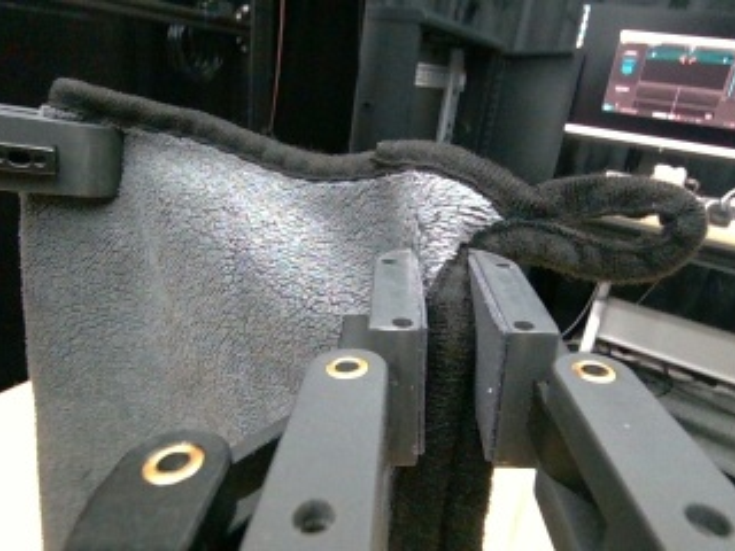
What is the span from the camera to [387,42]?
4.711 feet

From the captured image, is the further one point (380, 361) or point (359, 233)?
point (359, 233)

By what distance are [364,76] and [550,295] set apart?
3.676 ft

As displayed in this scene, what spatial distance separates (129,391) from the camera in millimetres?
171

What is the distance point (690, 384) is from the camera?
180.4 centimetres

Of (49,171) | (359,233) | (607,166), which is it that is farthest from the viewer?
(607,166)

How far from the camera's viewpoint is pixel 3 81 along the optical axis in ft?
3.463

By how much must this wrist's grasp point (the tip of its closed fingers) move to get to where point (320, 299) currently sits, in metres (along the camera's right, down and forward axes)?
(-0.027, -0.001, 0.008)

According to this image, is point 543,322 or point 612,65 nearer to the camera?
point 543,322

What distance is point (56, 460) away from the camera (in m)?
0.183

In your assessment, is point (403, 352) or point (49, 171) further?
point (49, 171)

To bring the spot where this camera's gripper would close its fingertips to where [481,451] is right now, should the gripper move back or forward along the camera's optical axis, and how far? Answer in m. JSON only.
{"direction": "back", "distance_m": 0.023}

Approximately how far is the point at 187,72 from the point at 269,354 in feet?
4.525

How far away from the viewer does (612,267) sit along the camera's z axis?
92mm

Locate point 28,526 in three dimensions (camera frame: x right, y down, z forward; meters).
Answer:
(-0.248, 0.185, 0.382)

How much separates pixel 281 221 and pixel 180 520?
10.6cm

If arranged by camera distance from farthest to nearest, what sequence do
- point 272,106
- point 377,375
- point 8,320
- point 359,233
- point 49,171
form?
point 272,106, point 8,320, point 49,171, point 359,233, point 377,375

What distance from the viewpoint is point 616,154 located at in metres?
1.779

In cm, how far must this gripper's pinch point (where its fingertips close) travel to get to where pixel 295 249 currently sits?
4.8

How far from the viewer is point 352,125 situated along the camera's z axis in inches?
60.26

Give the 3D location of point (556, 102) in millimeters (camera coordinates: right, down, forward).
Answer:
(561, -513, 1437)

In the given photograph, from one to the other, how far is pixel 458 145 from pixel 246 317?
1981mm

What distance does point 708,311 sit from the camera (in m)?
1.694

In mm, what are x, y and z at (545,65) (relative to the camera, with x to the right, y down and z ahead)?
(565, -666, 1540)

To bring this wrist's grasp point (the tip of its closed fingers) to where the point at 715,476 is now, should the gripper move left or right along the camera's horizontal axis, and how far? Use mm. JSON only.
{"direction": "right", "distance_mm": 18}

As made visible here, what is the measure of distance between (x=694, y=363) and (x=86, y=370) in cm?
169.2

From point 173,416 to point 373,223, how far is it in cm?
9.8
